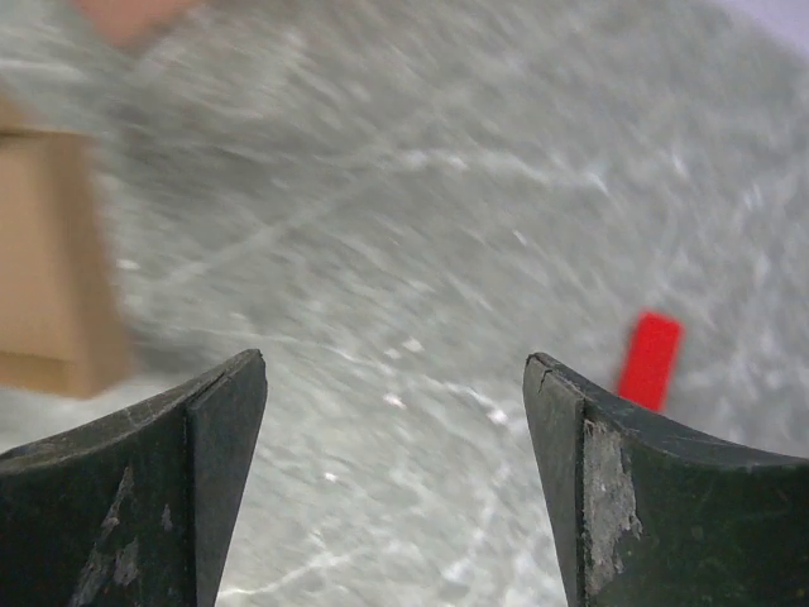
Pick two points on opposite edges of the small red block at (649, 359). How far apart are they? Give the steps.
Real size ~ 3.3 cm
Edges: (625, 353), (673, 366)
Size in the image = sqrt((673 - 625)**2 + (366 - 353)**2) = 50 px
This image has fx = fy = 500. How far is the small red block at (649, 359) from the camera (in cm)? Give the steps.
Distance from the camera = focal length * real size / size in the image = 500 * 3.3 / 50 = 33.0 cm
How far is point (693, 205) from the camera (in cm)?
38.2
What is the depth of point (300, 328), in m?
0.37
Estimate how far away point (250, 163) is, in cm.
39.6
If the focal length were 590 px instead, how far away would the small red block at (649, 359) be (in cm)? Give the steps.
Distance from the camera = focal length * real size / size in the image = 590 * 3.3 / 50 = 38.9 cm
